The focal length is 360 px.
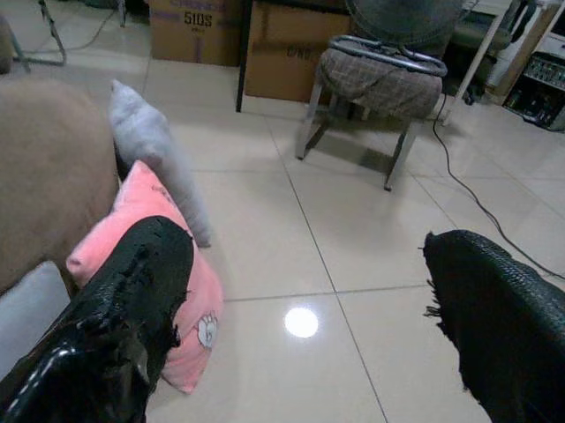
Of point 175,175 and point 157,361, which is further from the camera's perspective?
point 175,175

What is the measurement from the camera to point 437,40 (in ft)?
4.024

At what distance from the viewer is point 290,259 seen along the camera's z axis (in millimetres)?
971

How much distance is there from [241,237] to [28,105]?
0.562 meters

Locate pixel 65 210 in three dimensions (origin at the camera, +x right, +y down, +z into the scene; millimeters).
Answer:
(-297, 0, 498)

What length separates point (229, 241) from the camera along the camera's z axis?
98.2 cm

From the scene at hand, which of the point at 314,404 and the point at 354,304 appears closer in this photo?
the point at 314,404

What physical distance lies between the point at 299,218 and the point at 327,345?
1.346ft

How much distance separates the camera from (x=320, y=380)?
736 mm

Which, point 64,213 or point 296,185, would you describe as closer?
point 64,213

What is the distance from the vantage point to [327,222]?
111.4cm

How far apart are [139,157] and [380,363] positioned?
657 millimetres

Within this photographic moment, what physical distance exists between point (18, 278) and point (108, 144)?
298mm

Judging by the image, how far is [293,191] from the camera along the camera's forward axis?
1.211 metres

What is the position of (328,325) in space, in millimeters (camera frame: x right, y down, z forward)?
(110, 268, 836)

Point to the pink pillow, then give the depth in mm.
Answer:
(204, 301), 683 mm

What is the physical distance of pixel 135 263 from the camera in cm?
7.2

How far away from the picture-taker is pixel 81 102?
0.697m
